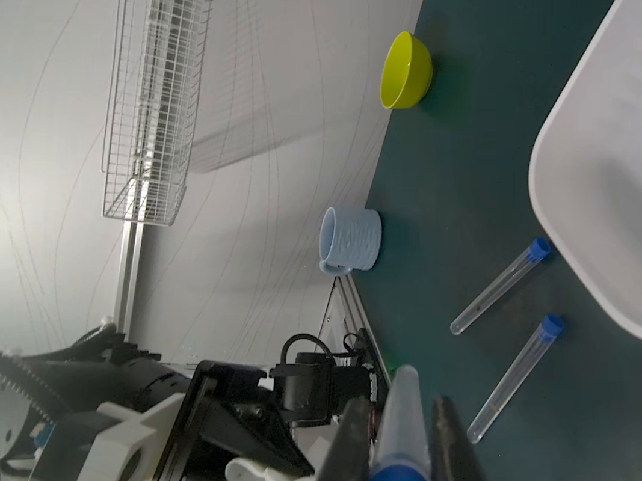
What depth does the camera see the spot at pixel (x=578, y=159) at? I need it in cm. 26 centimetres from the camera.
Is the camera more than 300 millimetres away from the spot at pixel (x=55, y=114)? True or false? True
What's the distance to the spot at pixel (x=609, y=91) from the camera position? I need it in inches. It's 9 inches away.
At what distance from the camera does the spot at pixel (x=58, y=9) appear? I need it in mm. 625 millimetres or so.
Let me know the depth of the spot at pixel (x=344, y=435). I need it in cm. It's about 9 centimetres away.
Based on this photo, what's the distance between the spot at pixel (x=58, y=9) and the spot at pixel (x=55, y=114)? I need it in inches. It's about 6 inches.
